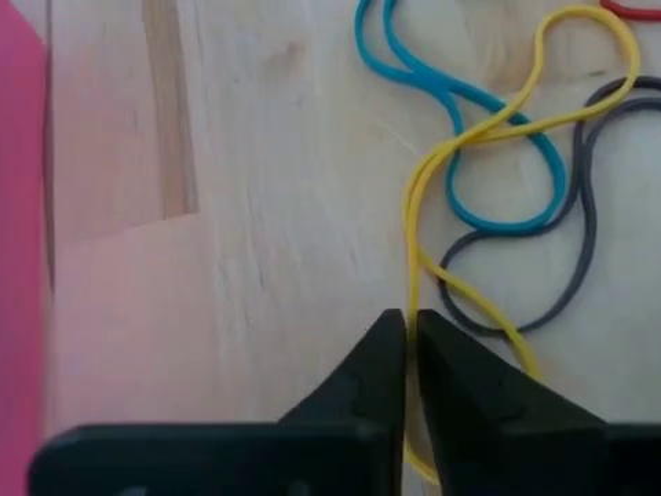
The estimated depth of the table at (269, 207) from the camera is 12 cm.
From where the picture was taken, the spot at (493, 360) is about 8 cm away.
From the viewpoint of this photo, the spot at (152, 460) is 4 cm away.
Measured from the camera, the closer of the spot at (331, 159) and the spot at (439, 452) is the spot at (439, 452).
